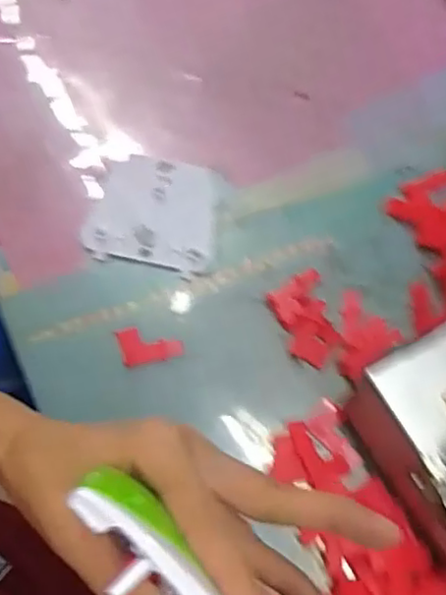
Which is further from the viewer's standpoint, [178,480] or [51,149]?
[51,149]

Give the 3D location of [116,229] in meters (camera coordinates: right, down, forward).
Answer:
(-0.067, -0.042, 0.409)

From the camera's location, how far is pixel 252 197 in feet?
1.401

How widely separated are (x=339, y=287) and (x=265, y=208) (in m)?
0.071

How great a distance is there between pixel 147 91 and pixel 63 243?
0.410 feet

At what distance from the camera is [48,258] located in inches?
16.22

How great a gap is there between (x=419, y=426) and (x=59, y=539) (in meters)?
0.168

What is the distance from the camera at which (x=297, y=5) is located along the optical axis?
1.564 ft

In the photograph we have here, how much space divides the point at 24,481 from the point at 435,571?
21.6cm

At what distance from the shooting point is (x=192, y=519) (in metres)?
0.208

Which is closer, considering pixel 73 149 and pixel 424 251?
pixel 424 251

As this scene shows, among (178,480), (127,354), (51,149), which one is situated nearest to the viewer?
(178,480)

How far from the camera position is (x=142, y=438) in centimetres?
23.4

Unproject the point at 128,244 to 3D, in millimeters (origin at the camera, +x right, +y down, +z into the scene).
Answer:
(-60, -33, 410)

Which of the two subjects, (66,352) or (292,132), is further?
(292,132)

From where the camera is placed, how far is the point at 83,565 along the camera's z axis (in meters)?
0.223

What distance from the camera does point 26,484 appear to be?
0.233 metres

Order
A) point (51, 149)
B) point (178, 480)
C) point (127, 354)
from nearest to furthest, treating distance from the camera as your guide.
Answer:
point (178, 480)
point (127, 354)
point (51, 149)

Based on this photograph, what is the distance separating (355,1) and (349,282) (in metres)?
0.204

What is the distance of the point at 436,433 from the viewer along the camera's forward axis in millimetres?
295

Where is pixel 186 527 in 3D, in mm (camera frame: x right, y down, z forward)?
(-12, 75, 206)

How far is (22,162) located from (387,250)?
0.809 ft

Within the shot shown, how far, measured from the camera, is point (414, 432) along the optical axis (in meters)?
0.297
